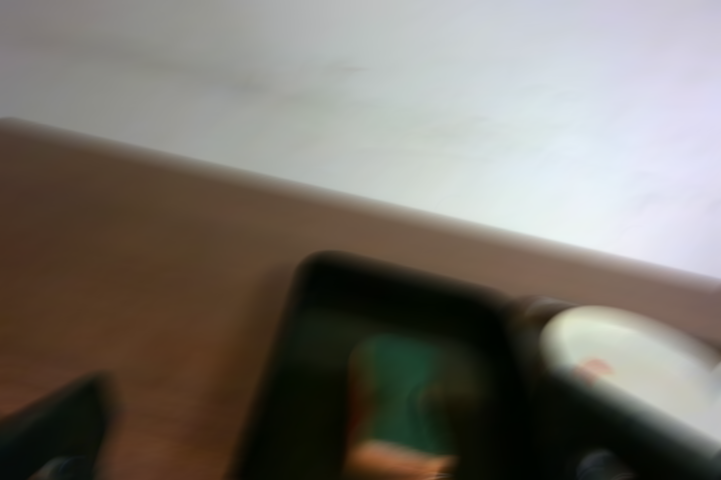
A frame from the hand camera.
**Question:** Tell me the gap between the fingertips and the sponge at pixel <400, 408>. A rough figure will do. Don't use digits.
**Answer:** twenty centimetres

